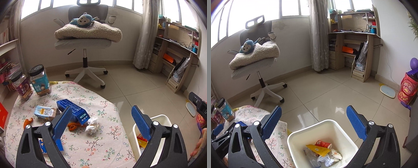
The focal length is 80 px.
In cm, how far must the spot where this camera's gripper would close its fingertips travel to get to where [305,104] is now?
69.5

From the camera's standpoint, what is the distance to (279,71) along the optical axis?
1.267 meters

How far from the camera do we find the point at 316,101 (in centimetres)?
81.8

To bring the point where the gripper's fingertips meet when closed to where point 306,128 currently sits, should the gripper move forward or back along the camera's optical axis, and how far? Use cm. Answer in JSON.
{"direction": "forward", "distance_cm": 16.7}

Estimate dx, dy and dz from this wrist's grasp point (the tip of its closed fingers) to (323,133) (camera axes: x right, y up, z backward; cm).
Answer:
(4.3, -20.8, -21.6)

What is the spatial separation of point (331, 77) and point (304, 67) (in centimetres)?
56.6

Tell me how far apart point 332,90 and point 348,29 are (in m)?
1.274

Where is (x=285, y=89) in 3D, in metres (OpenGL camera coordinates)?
(-0.406, -0.064, -1.063)

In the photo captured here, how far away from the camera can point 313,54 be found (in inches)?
49.36

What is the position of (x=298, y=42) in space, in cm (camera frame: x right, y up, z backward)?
(-27.8, 73.1, -124.2)

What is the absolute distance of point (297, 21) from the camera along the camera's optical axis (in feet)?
3.445

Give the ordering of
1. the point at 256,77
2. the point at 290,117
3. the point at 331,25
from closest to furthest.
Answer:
the point at 290,117
the point at 256,77
the point at 331,25

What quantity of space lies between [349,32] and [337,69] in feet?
2.445

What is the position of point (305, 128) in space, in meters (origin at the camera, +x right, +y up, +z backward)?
(-0.037, -0.184, -0.298)

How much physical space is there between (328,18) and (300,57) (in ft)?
3.572

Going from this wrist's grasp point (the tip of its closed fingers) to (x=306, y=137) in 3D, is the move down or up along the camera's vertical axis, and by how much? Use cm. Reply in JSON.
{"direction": "down", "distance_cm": 22.0}

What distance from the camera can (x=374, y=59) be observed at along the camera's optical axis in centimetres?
99.7

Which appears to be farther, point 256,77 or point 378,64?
point 256,77

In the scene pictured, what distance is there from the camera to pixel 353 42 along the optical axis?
46.20 inches

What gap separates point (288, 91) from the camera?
101.1 cm

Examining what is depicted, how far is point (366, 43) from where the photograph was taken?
0.737 m

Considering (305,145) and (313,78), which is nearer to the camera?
(305,145)

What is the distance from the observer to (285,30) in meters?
1.023

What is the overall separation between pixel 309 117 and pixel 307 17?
160.3 cm

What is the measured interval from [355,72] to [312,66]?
2.476 ft

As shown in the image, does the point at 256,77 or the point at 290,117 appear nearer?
the point at 290,117

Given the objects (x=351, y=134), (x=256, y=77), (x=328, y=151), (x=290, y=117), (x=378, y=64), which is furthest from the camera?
(x=256, y=77)
